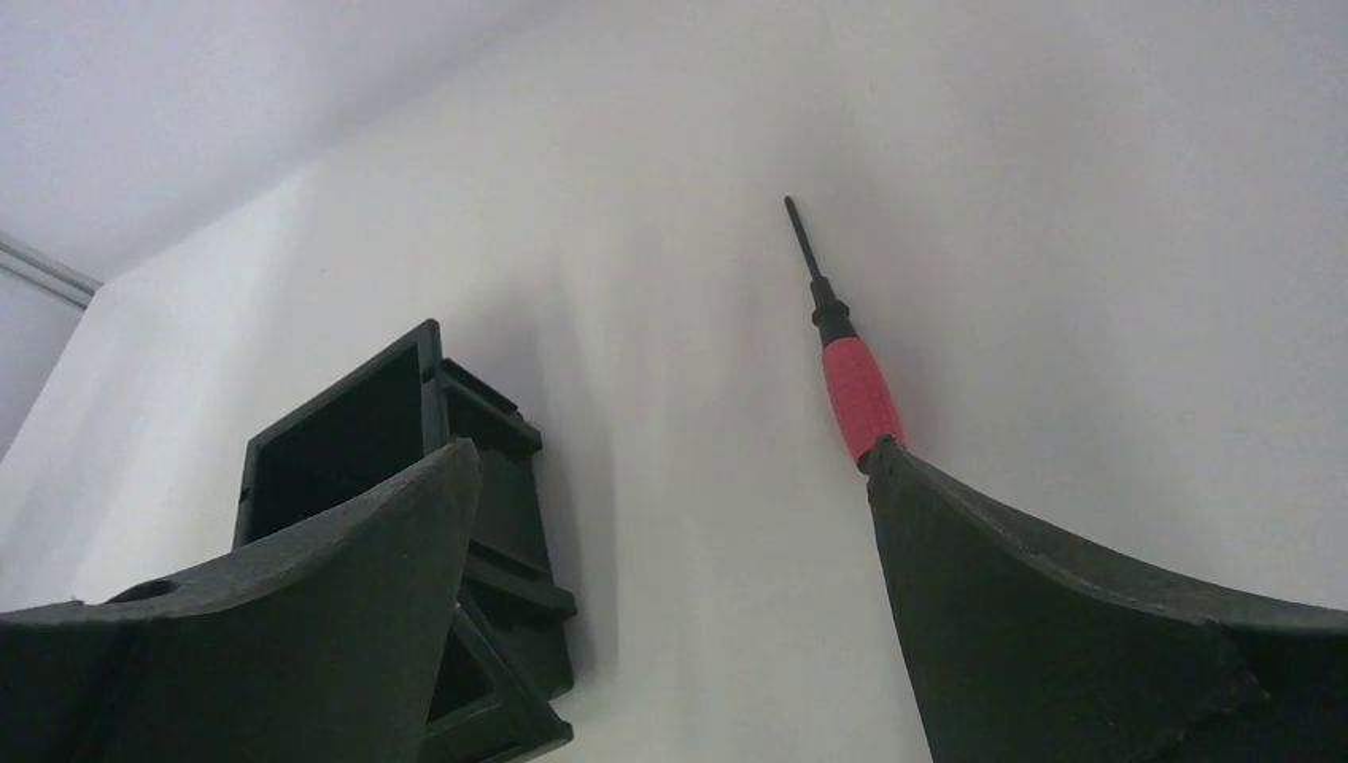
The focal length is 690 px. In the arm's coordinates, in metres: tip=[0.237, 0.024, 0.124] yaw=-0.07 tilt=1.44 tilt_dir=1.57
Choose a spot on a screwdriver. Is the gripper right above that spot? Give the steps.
Screwdriver: at (859, 390)
Going straight down, the gripper lands at: (829, 580)
Gap right in the image ≈ 0.024 m
Gap up in the image ≈ 0.060 m
Image right, in the arm's axes = (cos(yaw), sin(yaw)) = (cos(-0.07), sin(-0.07)) = (0.998, -0.070)
Image up, in the arm's axes = (-sin(yaw), cos(yaw)) = (0.070, 0.998)
Move = gap right · image right + gap up · image up = 0.024 · (0.998, -0.070) + 0.060 · (0.070, 0.998) = (0.028, 0.058) m
Target = tip + move = (0.237, 0.024) + (0.028, 0.058) = (0.265, 0.082) m
Length of the move = √(0.028² + 0.058²) = 0.064 m
Lined up (within 0.02 m)? 0.064 ≥ 0.02, so no
